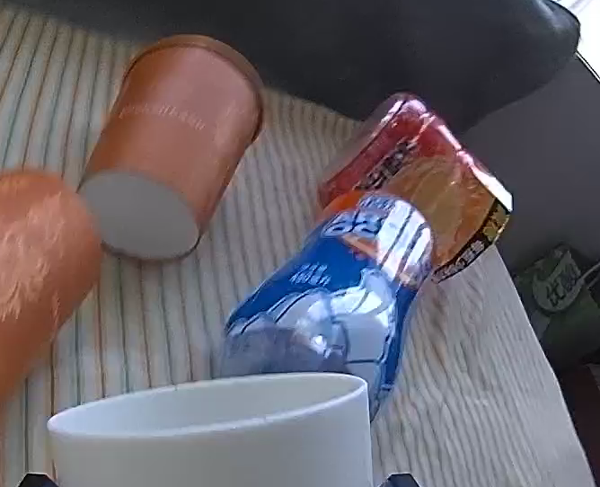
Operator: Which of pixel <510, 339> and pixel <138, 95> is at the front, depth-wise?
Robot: pixel <138, 95>
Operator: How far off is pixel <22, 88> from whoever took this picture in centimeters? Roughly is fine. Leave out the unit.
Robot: 25
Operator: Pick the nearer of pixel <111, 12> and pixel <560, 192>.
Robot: pixel <111, 12>
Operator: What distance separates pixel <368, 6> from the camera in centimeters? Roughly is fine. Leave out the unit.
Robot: 42
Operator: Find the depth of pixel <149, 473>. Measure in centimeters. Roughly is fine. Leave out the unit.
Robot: 8
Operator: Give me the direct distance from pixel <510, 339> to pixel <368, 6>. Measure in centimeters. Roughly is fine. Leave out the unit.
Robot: 28
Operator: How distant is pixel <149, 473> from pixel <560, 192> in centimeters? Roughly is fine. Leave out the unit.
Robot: 68
